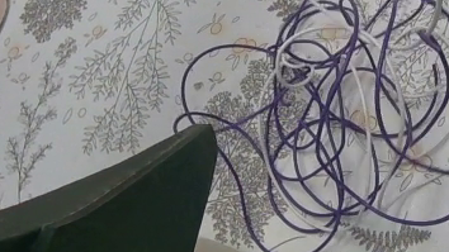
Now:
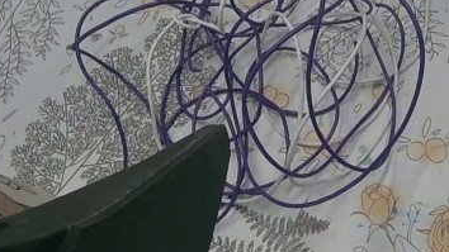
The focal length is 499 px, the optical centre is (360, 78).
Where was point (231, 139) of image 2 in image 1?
[327, 164]
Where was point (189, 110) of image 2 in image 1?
[290, 142]
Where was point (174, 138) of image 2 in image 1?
[280, 169]
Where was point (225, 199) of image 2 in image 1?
[330, 220]
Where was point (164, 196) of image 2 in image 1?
on the gripper
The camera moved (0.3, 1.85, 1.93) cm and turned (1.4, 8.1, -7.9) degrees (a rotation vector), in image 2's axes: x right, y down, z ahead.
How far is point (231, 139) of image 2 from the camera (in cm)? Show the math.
Match in image 1: (327, 164)
Lens distortion: small
Without the rotation = (327, 164) rotated by (-1.4, -8.1, 7.9) degrees = (242, 168)
Shift in y = 168 - 139 = 29 px
Pixels from centre = 168 - 78 = 90 px
Depth = (focal length * move down - pixels from centre * move ahead) / shift = (499 * 1.85 - 90 * 1.93) / 29 = (923.15 - 173.7) / 29 = 749.45 / 29 = 25.8 cm
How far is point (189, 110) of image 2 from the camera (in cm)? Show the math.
Match in image 1: (290, 142)
Lens distortion: small
Without the rotation = (290, 142) rotated by (-1.4, -8.1, 7.9) degrees = (207, 141)
Shift in y = 141 - 110 = 31 px
Pixels from centre = 141 - 78 = 63 px
Depth = (focal length * move down - pixels from centre * move ahead) / shift = (499 * 1.85 - 63 * 1.93) / 31 = (923.15 - 121.59) / 31 = 801.56 / 31 = 25.9 cm
